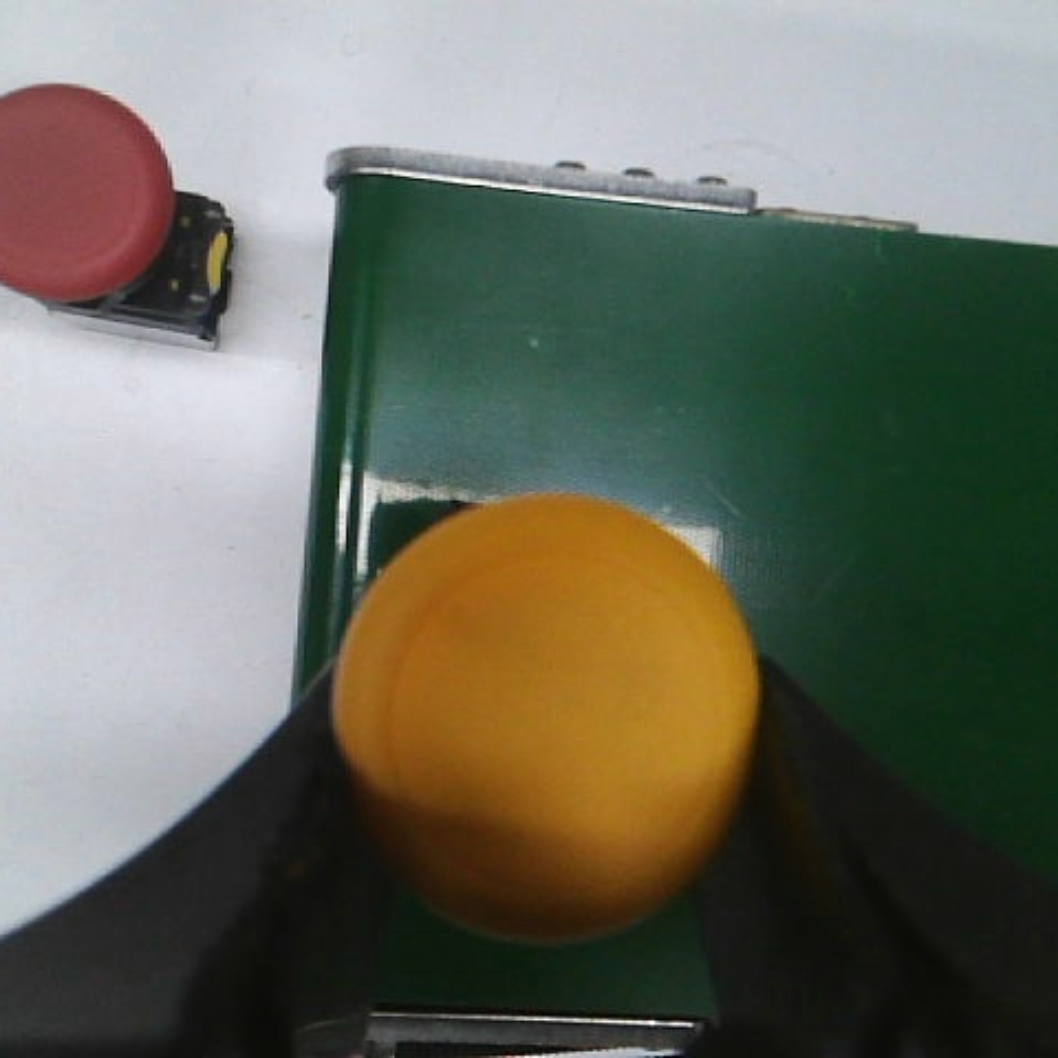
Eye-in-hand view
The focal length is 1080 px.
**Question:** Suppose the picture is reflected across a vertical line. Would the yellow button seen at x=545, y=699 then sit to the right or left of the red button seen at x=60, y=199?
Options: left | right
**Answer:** left

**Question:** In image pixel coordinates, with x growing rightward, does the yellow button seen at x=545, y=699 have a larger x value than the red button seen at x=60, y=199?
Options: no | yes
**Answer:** yes

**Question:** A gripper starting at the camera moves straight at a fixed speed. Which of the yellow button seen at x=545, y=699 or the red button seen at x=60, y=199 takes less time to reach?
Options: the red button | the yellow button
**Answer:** the yellow button

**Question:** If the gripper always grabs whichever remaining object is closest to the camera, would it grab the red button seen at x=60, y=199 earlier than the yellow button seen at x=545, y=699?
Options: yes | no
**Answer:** no

